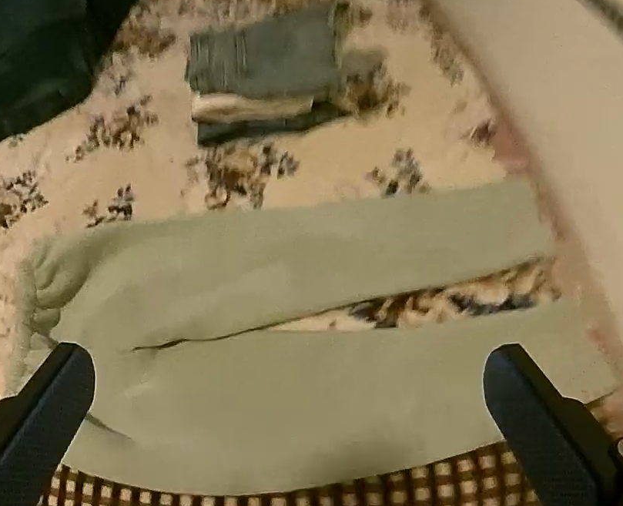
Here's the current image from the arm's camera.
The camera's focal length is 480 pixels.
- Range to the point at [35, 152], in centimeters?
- 94.3 centimeters
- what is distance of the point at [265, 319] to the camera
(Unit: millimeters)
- 641 millimeters
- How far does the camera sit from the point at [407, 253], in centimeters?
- 66.6 centimeters
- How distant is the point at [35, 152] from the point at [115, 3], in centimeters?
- 64.5 centimeters
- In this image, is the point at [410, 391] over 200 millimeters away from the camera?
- yep
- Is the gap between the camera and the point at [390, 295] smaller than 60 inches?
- yep
